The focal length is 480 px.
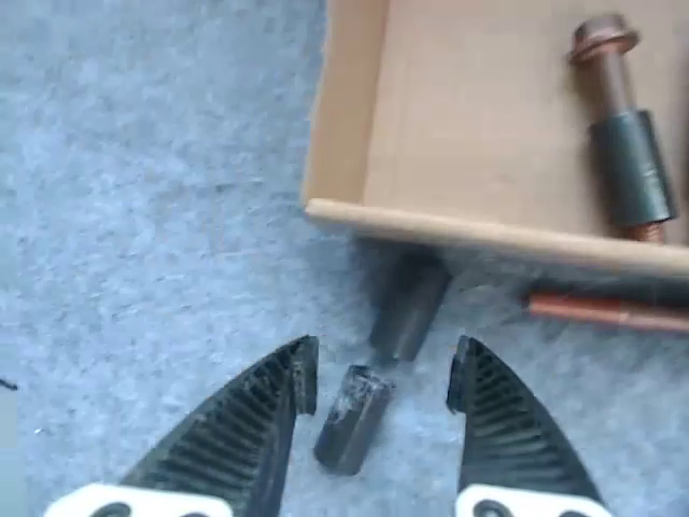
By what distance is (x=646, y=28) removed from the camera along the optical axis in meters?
0.16

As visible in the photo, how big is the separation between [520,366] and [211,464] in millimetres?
116

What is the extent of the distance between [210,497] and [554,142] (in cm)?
14.8

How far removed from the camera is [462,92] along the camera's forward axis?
0.573 feet

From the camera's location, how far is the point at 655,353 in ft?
0.51

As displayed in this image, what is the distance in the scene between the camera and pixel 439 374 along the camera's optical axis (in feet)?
0.57

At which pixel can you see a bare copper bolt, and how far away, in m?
(605,310), 0.153 m

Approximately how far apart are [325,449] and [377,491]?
2.8 centimetres

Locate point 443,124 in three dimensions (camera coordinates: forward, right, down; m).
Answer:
(0.176, 0.031, -0.049)

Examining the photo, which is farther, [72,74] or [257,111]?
[72,74]

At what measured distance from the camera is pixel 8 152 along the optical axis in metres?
0.24

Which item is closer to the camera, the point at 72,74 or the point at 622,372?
the point at 622,372

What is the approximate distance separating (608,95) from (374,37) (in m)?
0.08

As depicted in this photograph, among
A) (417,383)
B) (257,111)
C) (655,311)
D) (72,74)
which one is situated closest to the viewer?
(655,311)

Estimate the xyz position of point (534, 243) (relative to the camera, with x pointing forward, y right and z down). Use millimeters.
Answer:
(117, 43, -4)

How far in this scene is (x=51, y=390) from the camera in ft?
0.72

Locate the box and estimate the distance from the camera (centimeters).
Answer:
(345, 117), 15.5 centimeters

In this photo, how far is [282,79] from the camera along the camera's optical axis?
19.9 cm

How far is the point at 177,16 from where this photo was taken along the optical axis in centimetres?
21.5
